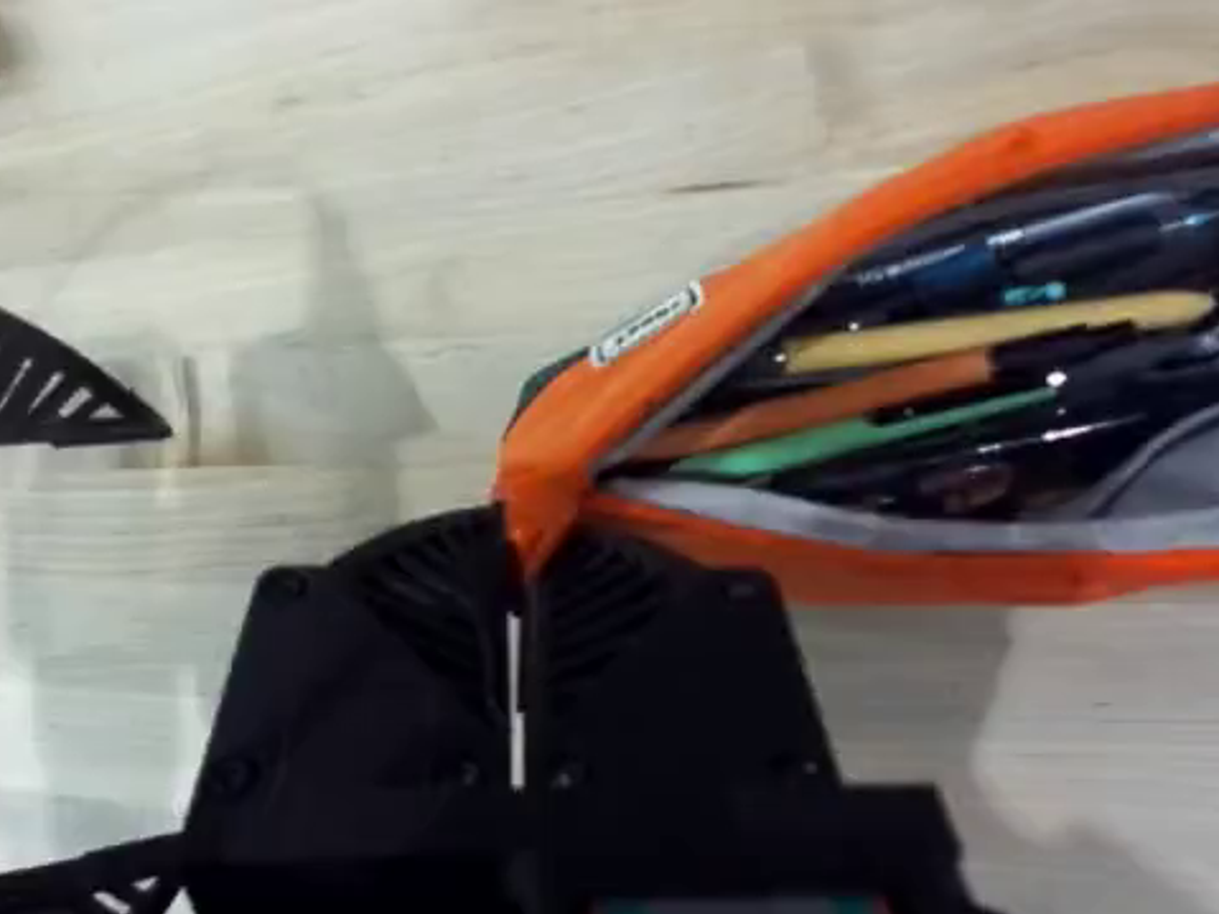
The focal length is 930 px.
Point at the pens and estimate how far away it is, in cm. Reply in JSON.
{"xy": [958, 344], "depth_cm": 24.6}
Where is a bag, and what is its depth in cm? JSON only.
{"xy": [879, 383], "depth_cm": 24.5}
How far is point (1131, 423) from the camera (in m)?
0.239
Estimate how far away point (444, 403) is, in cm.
34.4
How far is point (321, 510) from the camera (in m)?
0.359
